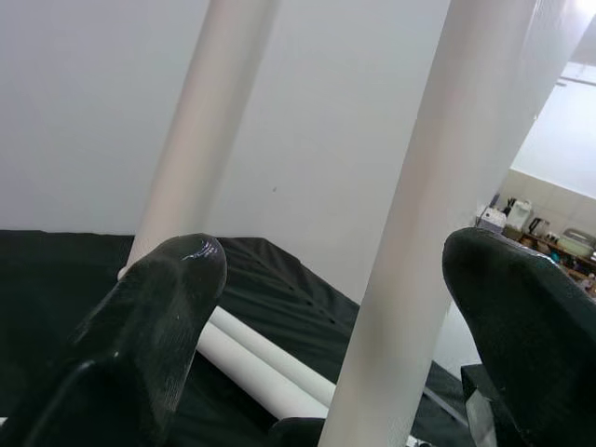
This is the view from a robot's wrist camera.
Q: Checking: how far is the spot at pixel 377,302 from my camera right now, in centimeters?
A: 13.4 centimeters.
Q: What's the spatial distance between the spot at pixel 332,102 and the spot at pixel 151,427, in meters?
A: 0.833 meters.
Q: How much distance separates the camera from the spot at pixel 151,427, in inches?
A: 2.5 inches.
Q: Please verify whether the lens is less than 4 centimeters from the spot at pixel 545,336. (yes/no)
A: No.
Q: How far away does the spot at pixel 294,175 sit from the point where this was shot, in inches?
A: 34.1 inches.
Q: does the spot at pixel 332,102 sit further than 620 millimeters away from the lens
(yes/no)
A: Yes.
